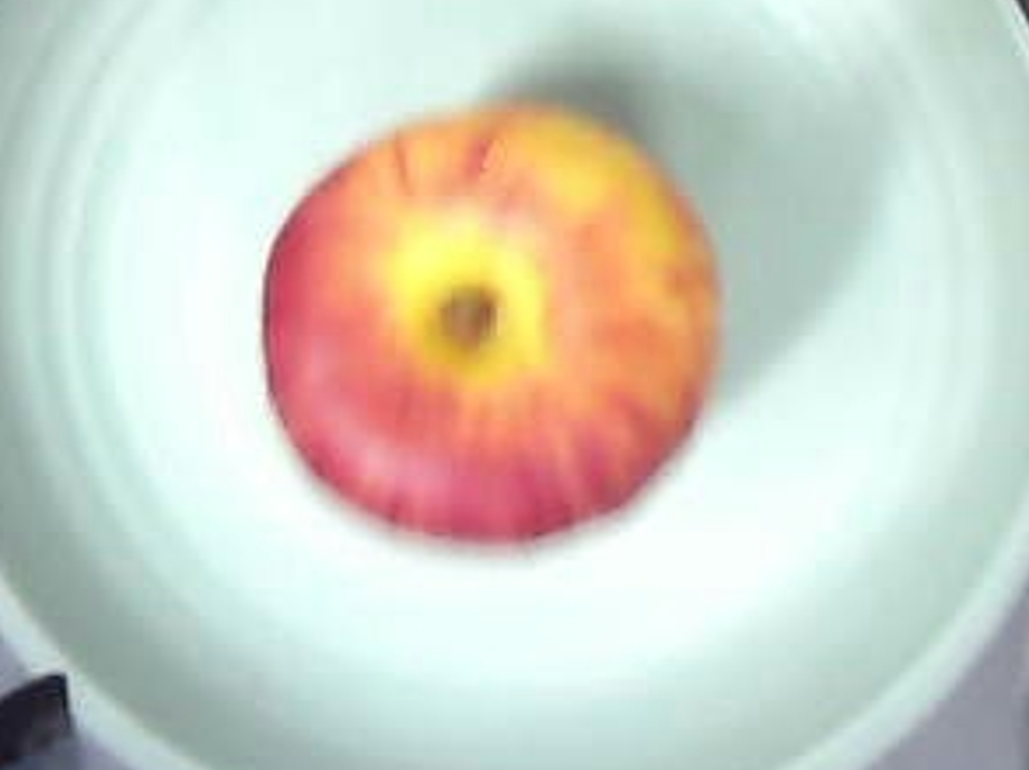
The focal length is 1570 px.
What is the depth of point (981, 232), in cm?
27.1
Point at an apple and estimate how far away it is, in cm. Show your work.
Position in the image: (491, 288)
Edge pixels: (264, 323), (715, 323)
Span in pixels = 715 - 264 = 451 px
True span ≈ 6.5 cm
Depth = focal length × true span / span in pixels = 1570 × 6.5 / 451 = 22.6 cm
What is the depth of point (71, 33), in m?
0.268
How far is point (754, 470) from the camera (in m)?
0.289
